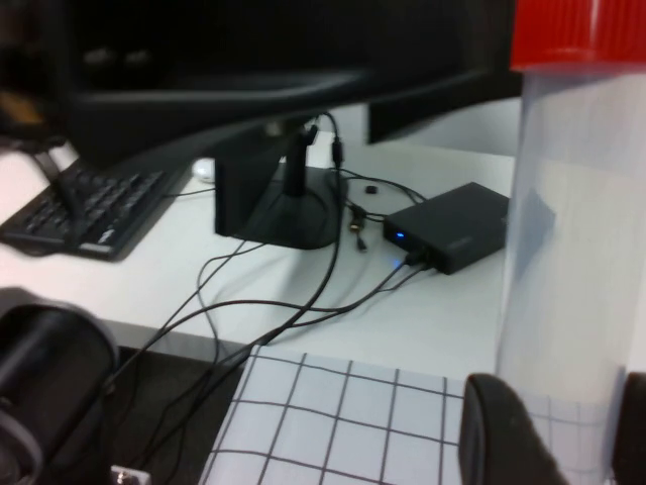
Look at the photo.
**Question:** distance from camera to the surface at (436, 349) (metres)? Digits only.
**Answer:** 0.61

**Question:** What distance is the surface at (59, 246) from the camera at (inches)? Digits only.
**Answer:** 30

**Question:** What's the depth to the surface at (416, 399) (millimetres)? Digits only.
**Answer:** 513

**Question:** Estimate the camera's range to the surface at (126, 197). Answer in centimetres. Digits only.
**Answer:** 84

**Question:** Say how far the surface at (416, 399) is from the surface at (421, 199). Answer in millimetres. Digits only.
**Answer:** 449

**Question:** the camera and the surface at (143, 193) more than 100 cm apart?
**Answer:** no

